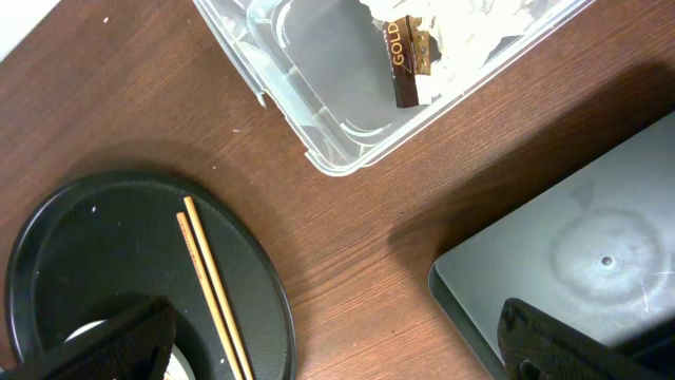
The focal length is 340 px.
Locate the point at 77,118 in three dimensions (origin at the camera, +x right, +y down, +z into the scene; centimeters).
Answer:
(-29.0, -7.9, 38.3)

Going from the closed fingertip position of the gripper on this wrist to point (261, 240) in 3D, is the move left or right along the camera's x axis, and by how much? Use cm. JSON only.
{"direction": "left", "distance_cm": 7.5}

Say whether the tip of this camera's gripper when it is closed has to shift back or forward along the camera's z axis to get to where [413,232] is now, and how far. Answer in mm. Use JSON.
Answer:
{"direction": "forward", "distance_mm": 226}

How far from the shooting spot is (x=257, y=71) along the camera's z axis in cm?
23.7

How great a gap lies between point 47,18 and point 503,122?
1.609 feet

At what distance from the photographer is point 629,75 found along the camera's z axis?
0.274 meters

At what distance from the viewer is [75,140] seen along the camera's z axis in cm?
38.6

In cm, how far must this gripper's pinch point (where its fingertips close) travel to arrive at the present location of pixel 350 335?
27.4

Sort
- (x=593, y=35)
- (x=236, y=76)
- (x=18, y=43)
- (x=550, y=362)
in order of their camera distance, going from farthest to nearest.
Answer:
(x=18, y=43) > (x=236, y=76) > (x=593, y=35) > (x=550, y=362)

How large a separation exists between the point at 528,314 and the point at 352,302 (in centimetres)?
27.3

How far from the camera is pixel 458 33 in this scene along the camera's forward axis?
0.265m

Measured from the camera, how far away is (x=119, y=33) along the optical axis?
36.2cm

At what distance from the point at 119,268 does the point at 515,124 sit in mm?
438

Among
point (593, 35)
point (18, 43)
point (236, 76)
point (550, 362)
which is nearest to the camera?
point (550, 362)

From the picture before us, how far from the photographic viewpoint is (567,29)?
0.279 m

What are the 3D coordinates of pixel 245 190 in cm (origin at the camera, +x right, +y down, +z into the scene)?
(-9.1, 0.2, 35.0)

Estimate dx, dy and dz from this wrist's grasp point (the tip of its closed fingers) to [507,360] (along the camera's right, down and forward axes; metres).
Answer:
(0.047, 0.011, -0.004)

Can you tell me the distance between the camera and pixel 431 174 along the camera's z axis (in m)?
0.312

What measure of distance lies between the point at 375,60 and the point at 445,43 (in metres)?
0.062

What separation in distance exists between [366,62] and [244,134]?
13.8 cm

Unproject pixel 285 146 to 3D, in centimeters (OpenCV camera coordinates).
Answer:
(-4.8, -4.2, 33.7)

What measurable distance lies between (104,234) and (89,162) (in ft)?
0.278

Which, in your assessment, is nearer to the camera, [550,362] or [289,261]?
[550,362]

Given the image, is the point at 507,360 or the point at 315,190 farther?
the point at 315,190

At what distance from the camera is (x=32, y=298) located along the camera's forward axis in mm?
415

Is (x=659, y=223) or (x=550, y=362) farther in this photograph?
(x=659, y=223)

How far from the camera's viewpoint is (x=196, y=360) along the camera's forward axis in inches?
14.98
